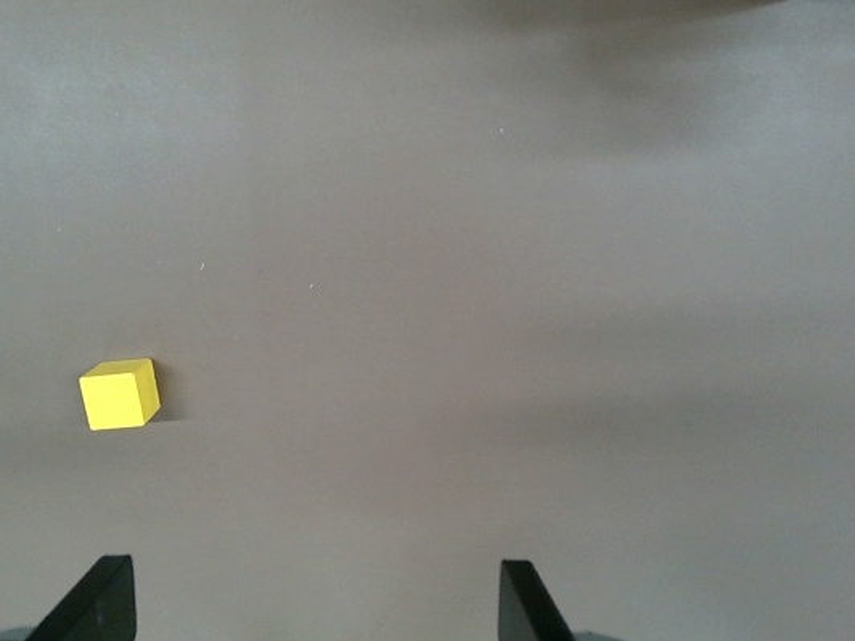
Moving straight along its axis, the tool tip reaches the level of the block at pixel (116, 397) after 37.8 centimetres.
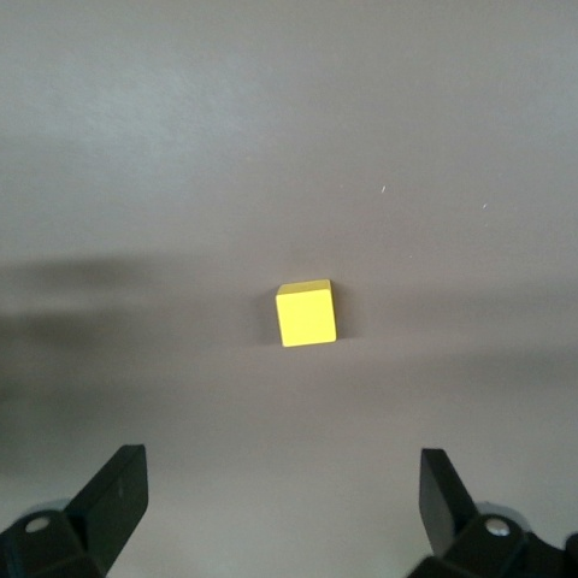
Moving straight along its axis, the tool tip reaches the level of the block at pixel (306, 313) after 25.9 centimetres.
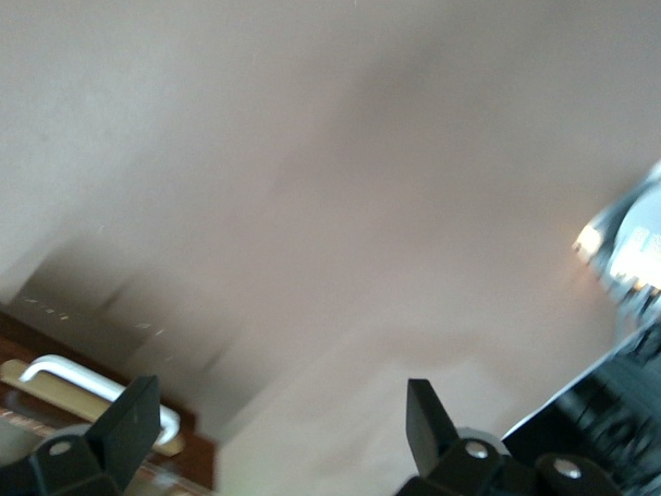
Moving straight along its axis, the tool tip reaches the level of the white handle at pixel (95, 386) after 25.0 centimetres.
